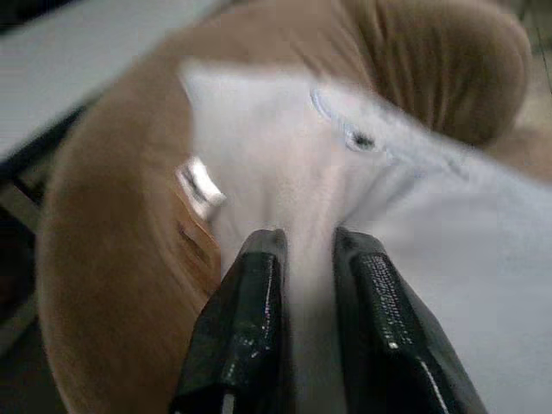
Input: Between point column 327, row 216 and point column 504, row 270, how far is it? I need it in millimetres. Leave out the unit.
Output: 57
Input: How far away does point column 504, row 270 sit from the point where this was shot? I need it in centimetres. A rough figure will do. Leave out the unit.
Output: 11
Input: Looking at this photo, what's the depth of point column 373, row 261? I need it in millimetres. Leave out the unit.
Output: 73
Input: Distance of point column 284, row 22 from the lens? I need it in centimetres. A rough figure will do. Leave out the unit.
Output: 46
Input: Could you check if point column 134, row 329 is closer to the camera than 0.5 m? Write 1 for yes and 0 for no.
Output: 1
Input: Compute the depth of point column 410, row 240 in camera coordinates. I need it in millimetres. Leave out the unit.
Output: 116
